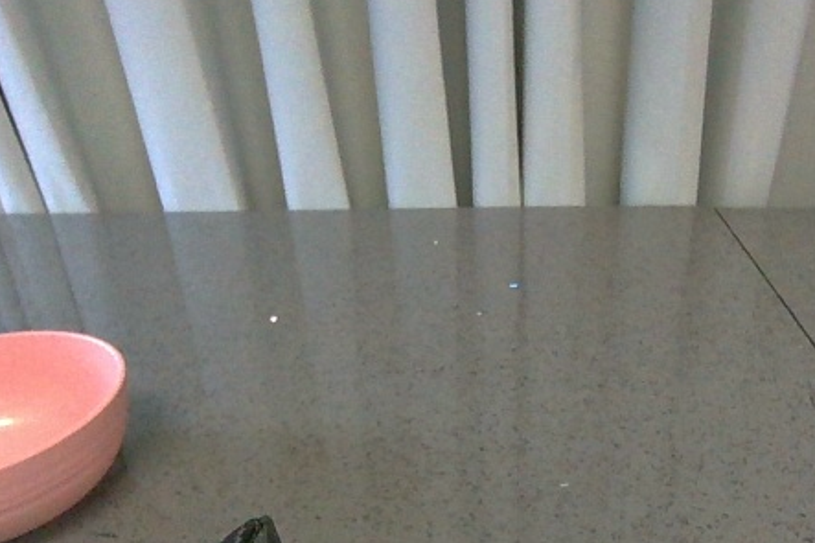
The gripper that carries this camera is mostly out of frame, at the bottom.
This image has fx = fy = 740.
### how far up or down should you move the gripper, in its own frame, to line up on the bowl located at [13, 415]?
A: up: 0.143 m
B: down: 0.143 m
B

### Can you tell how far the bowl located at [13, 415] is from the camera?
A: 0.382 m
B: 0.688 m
A

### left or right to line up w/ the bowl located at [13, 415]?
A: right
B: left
B

